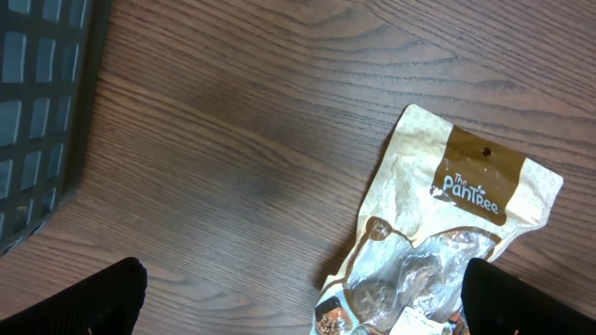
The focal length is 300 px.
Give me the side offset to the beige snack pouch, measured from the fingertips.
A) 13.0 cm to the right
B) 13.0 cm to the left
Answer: A
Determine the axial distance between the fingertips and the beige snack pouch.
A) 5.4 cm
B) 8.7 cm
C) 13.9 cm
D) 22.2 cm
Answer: C
